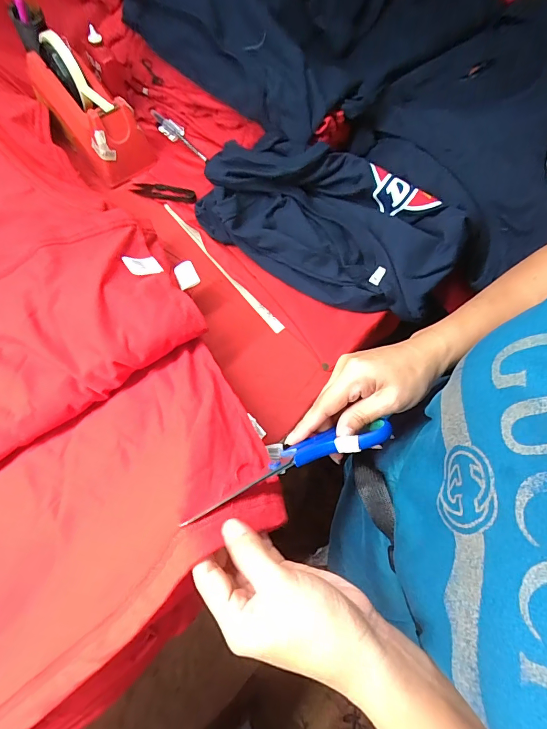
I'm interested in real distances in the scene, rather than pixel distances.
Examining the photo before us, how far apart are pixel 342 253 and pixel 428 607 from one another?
37.0cm

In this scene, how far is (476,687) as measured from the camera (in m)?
0.177

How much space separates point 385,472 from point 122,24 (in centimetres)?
66.7

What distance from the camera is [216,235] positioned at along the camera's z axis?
0.484m

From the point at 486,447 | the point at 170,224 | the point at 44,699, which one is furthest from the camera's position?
the point at 170,224

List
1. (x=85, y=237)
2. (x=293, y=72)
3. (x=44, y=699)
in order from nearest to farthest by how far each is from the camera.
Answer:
(x=44, y=699) < (x=85, y=237) < (x=293, y=72)

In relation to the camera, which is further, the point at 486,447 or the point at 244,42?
the point at 244,42

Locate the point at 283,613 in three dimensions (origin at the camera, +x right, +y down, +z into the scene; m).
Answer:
(0.006, 0.144, 0.218)

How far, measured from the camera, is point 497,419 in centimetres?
21.0

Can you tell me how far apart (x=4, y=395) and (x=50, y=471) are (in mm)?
78

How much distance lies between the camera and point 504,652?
169 millimetres

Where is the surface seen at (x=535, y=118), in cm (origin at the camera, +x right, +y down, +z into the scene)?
(40.1, -37.7, 58.0)

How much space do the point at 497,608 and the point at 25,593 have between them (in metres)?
0.338

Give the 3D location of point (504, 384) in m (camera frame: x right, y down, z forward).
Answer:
(0.130, 0.011, 0.213)

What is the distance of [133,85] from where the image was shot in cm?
56.9

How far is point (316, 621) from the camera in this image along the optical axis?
0.214 meters

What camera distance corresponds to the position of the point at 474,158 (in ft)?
1.620

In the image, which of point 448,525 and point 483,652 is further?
point 448,525

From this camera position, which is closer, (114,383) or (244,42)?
(114,383)

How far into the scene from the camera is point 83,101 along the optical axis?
1.559 ft

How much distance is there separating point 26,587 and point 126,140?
19.60 inches

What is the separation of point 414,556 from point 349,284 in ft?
1.030

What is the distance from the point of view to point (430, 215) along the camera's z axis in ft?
1.576
